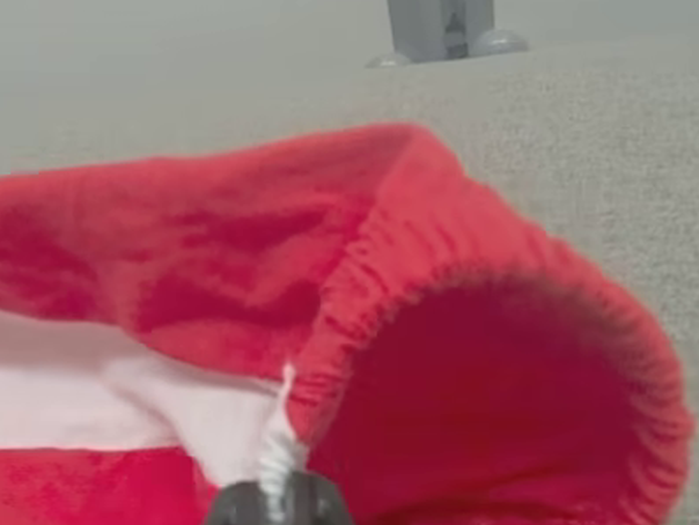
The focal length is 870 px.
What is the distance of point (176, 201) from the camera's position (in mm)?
119

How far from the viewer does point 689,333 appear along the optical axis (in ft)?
0.589

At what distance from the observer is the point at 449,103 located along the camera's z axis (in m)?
0.289

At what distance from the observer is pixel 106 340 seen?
0.455ft

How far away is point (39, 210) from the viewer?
0.124m

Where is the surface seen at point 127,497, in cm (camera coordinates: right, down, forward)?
(-3.5, 3.7, 13.1)

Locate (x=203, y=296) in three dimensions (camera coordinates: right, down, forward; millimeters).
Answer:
(-21, 5, 125)

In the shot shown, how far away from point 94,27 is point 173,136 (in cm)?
38.3

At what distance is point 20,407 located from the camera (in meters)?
0.139

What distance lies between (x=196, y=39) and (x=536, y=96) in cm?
40.7

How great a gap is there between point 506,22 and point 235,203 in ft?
1.767

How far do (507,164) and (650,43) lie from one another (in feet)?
0.297

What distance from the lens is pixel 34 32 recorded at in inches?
25.56

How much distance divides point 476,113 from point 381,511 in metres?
0.176

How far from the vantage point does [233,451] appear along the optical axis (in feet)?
0.401

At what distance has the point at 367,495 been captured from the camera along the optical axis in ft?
0.404

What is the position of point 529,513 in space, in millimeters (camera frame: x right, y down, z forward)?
(25, 35, 120)
